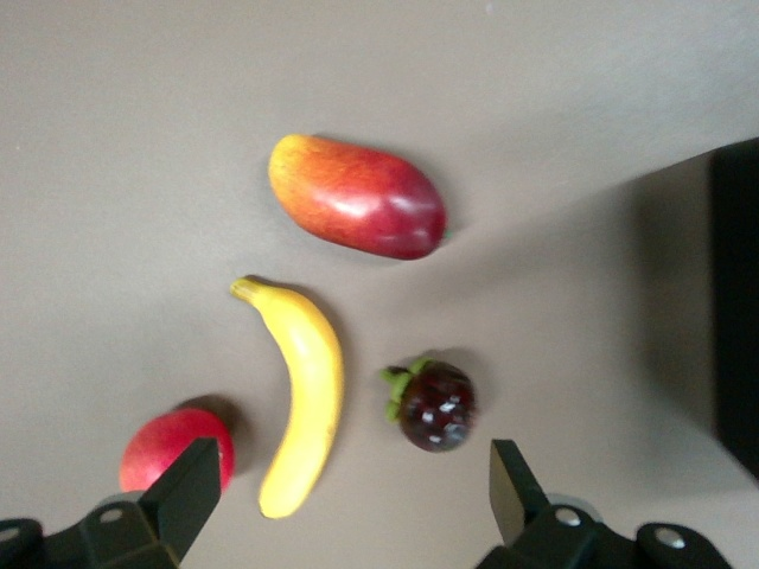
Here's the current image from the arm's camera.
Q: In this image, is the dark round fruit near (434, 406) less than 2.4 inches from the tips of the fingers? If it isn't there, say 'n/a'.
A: No
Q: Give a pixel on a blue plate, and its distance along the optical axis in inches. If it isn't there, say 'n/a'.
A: n/a
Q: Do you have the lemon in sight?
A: No
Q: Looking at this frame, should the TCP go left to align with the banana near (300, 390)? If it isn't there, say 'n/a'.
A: Yes
